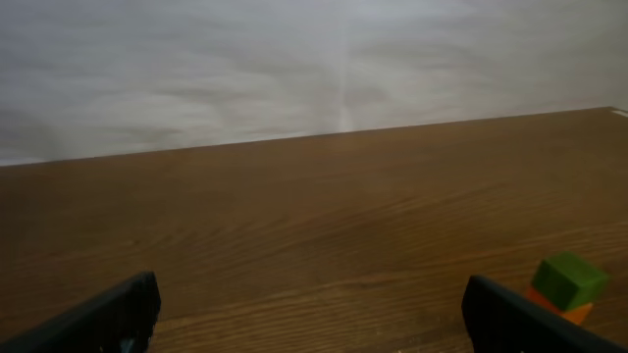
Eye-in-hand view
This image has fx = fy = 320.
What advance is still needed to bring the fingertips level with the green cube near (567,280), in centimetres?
9.8 cm.

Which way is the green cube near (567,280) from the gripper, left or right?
Right.

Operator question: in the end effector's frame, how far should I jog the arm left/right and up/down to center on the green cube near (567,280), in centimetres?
Right by 17.8 cm, then down by 8.7 cm.

